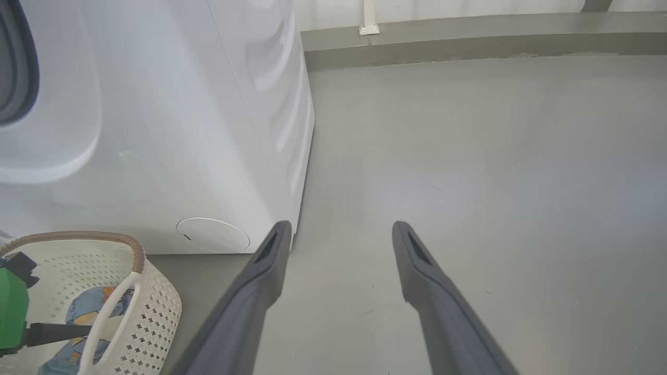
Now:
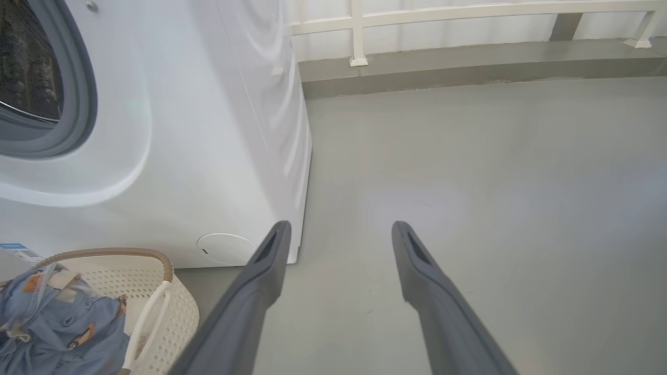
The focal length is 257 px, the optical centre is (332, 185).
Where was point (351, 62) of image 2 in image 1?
[361, 30]
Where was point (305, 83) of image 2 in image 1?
[308, 53]
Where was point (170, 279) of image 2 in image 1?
[140, 270]
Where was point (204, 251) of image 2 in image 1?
[186, 236]
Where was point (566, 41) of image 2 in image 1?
[600, 12]
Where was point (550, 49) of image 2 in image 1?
[582, 21]
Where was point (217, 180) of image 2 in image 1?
[189, 154]
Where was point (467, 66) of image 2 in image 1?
[490, 37]
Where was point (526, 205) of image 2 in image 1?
[555, 194]
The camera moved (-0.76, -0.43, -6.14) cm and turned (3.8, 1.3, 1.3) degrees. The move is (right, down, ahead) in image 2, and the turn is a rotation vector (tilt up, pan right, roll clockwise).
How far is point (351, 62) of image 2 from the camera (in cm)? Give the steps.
In image 1: (361, 30)
Lens distortion: small
Without the rotation = (361, 30) rotated by (-3.8, -1.3, -1.3) degrees = (351, 52)
Disparity in y = 52 - 62 = -10 px
Pixels from centre = 52 - 185 = -133 px
Depth = (focal length * move down - pixels from centre * move ahead) / disparity = (257 * (-0.43) - (-133) * (-6.14)) / (-10) = (-110.51 - 816.62) / (-10) = -927.13 / (-10) = 92.7 cm
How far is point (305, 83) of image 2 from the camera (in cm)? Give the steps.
In image 1: (308, 53)
Lens distortion: small
Without the rotation = (308, 53) rotated by (-3.8, -1.3, -1.3) degrees = (300, 74)
Disparity in y = 74 - 83 = -9 px, too small to triangulate
Depth by eye ~ 88.1 cm
